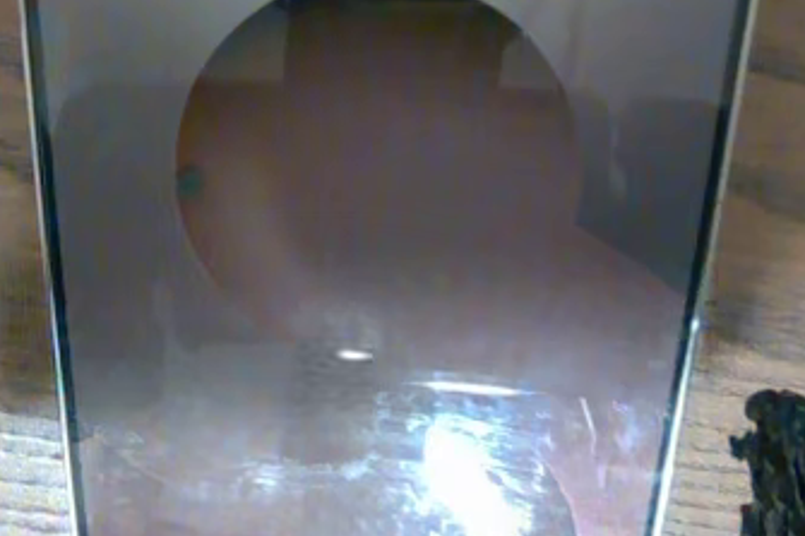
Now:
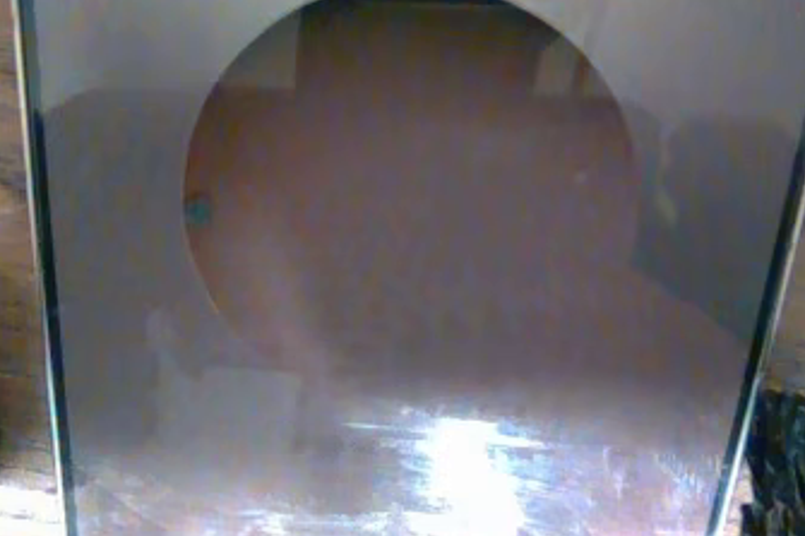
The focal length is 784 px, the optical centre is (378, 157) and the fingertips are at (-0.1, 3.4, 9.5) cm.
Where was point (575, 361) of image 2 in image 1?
[532, 316]
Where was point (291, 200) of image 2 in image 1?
[277, 180]
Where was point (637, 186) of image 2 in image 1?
[580, 159]
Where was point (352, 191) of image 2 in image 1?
[327, 164]
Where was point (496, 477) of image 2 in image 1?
[464, 423]
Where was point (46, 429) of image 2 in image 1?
[54, 388]
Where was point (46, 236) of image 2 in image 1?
[51, 214]
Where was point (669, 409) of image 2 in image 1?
[615, 355]
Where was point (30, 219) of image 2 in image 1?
[36, 200]
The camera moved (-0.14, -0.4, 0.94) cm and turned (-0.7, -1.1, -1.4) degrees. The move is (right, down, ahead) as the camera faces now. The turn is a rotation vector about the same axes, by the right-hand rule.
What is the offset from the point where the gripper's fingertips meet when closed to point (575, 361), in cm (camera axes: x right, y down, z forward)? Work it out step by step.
Same point in image 1: (532, 316)
Lens distortion: small
Corrected for the turn = (532, 316) rotated by (0.7, 1.1, 1.4) degrees = (543, 311)
Parallax in y = 311 - 361 = -50 px
Pixels from centre = 311 - 157 = 154 px
Depth = (focal length · move down - pixels from centre · move ahead) / parallax = (784 · (-0.4) - 154 · 0.94) / (-50) = (-313.6 - 144.76) / (-50) = -458.36 / (-50) = 9.2 cm
Right of the camera = (x - centre x) · depth / focal length = (575 - 378) · 9.2 / 784 = 2.3 cm
Down from the camera = (y - centre y) · depth / focal length = (361 - 157) · 9.2 / 784 = 2.4 cm
Offset = (right, down, depth) - fingertips = (2.3, 2.4, 9.2) - (-0.1, 3.4, 9.5) = (2.4, -1.0, -0.3) cm
If I closed now, would that point be between the fingertips? maybe
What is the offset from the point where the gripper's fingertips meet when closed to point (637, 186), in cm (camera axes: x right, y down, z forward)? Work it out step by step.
Same point in image 1: (580, 159)
Lens distortion: small
Corrected for the turn = (580, 159) rotated by (0.7, 1.1, 1.4) degrees = (596, 155)
Parallax in x = 596 - 637 = -41 px
Pixels from centre = 596 - 378 = 218 px
Depth = (focal length · move right - pixels from centre · move ahead) / parallax = (784 · (-0.14) - 218 · 0.94) / (-41) = (-109.76 - 204.92) / (-41) = -314.68 / (-41) = 7.7 cm
Right of the camera = (x - centre x) · depth / focal length = (637 - 378) · 7.7 / 784 = 2.5 cm
Down from the camera = (y - centre y) · depth / focal length = (186 - 157) · 7.7 / 784 = 0.3 cm
Offset = (right, down, depth) - fingertips = (2.5, 0.3, 7.7) - (-0.1, 3.4, 9.5) = (2.6, -3.1, -1.8) cm
If I closed now, would that point be between the fingertips? no
